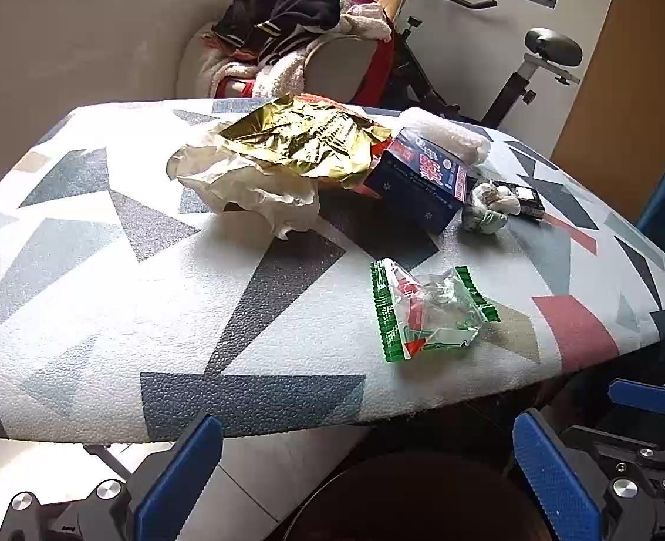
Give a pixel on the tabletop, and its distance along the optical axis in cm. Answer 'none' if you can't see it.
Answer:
<74, 295>, 19.5 centimeters
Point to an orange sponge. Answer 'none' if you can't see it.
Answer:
none
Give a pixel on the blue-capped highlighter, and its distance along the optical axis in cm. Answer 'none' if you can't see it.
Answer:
none
